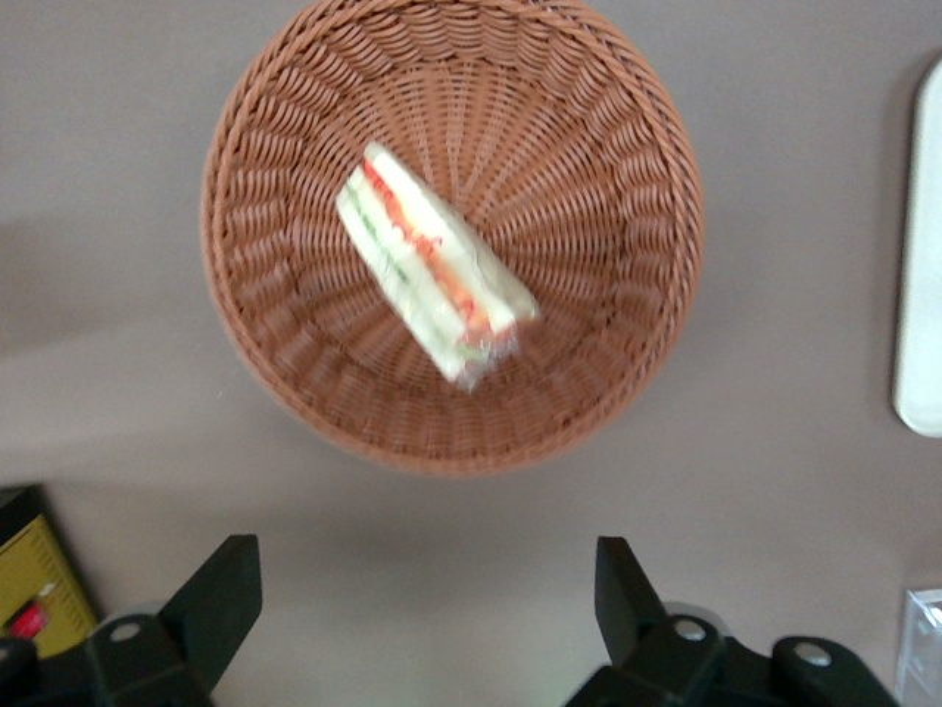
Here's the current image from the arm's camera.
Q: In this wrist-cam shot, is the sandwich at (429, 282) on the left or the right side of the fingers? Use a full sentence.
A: Relative to the end effector, the sandwich at (429, 282) falls on the left.
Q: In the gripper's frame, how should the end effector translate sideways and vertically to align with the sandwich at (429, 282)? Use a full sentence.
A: It's 1.0 cm to the left and 7.0 cm up in the gripper's frame.
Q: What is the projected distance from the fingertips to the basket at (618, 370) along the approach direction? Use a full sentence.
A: The gripper's remaining advance to be level with the basket at (618, 370) is 20.9 cm.
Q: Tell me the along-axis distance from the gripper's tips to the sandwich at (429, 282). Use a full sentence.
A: In the pointing direction, the distance still to close between the jaws and the sandwich at (429, 282) is 14.0 cm.
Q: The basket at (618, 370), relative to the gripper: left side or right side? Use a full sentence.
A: To center on the basket at (618, 370), the arm must translate right.
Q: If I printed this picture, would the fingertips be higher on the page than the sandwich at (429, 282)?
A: No.
